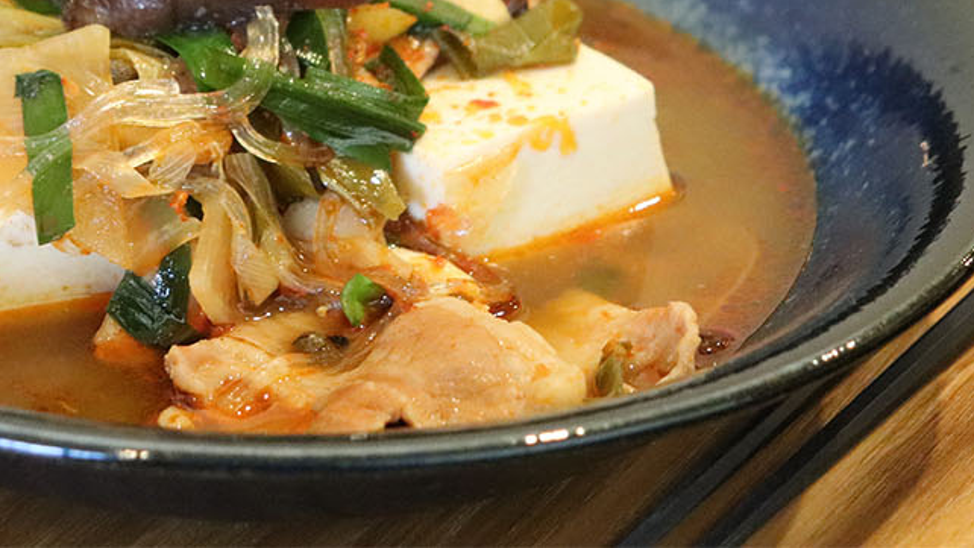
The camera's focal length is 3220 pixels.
Question: How wide do my fingers need to spread to hold the green onion slice at (311, 100)? Measure in centimeters.
Answer: 0.9 centimetres wide.

Question: Give me the range from the camera to the green onion slice at (311, 100). Measure in centimeters.
Answer: About 44.5 centimetres from the camera.

Question: What would a ruler say the green onion slice at (311, 100) is, lengthwise? Measure in centimeters.
Answer: Around 3.8 centimetres, longest side.

